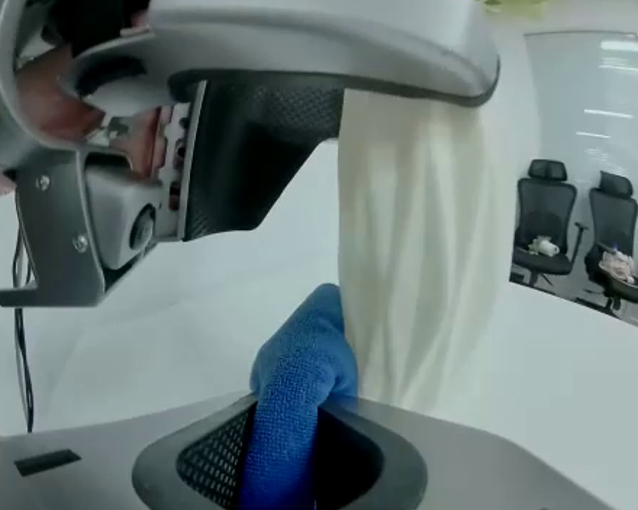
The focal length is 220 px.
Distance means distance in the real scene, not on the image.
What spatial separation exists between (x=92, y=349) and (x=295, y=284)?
0.411m

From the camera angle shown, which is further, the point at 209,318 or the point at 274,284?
the point at 274,284

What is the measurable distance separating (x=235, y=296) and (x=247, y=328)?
7.7cm

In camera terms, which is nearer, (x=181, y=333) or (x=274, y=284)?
(x=181, y=333)

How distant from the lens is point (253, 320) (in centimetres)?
42.9

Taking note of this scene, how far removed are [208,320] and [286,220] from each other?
252 mm

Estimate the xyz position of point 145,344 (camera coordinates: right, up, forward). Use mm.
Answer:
(-303, -152, 294)

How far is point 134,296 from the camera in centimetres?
28.4

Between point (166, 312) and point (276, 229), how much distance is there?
0.260 metres

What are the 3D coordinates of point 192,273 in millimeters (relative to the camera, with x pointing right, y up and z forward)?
(-221, -28, 343)

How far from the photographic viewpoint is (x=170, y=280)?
12.63 inches

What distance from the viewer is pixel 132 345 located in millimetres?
278

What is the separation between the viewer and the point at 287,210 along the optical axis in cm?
44.3

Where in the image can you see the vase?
[418,258]

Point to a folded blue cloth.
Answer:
[292,416]

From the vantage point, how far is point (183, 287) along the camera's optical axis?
0.336 m

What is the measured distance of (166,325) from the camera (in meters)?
0.319

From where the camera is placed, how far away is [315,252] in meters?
0.503
